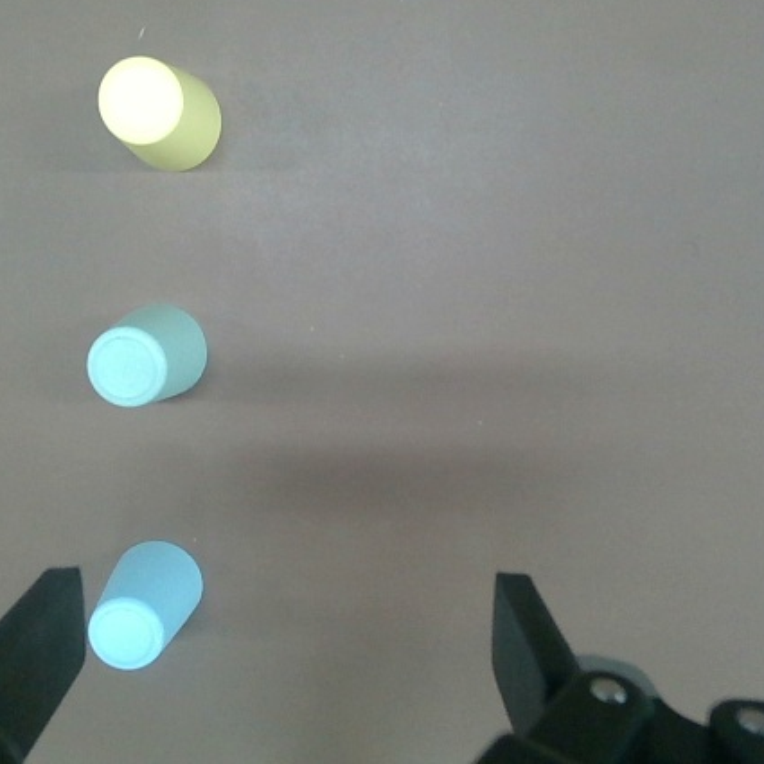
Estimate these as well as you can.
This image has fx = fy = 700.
Question: How far does the hand need to go straight ahead to be even with the mint cup at pixel (148, 358)? Reply in plain English.
Answer: The mint cup at pixel (148, 358) is 318 mm ahead.

Question: Which way and how far, horizontally and vertically, to line the fingers up with the yellow cup at pixel (155, 106)? Reply in plain English.
Answer: Go 109 mm left and 175 mm up.

Question: how far ahead along the gripper direction is the yellow cup at pixel (155, 106)
Reply in plain English.
Answer: 315 mm more.

Question: Align with the mint cup at pixel (148, 358): left or right? Reply in plain English.
Answer: From what I can see, left.

